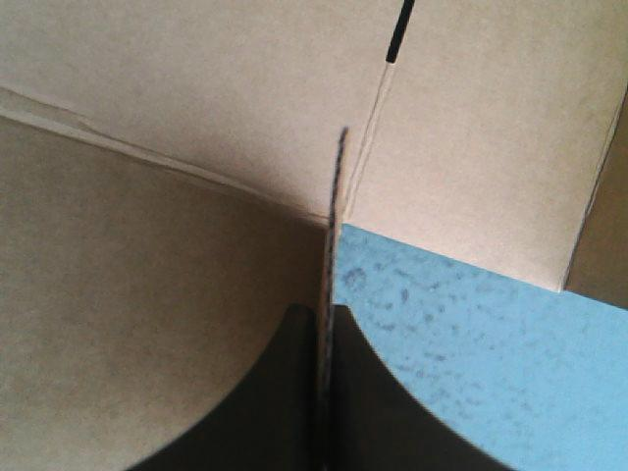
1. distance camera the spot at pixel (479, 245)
The depth is 21.1 cm.
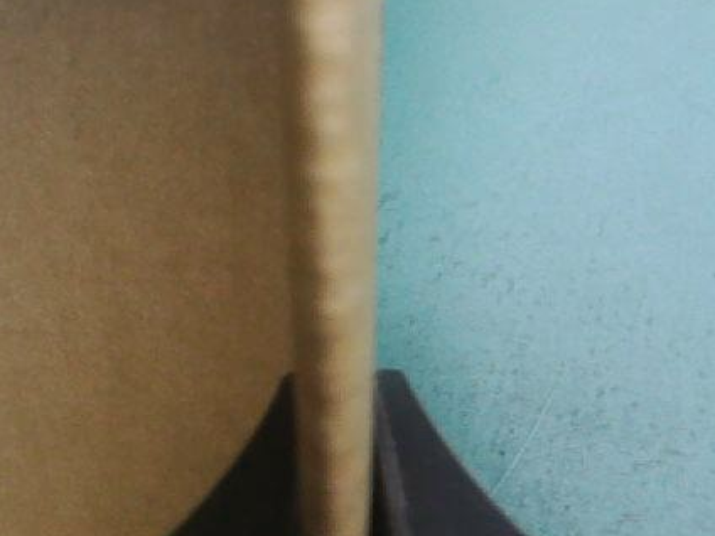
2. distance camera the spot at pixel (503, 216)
The depth is 38.0 cm.
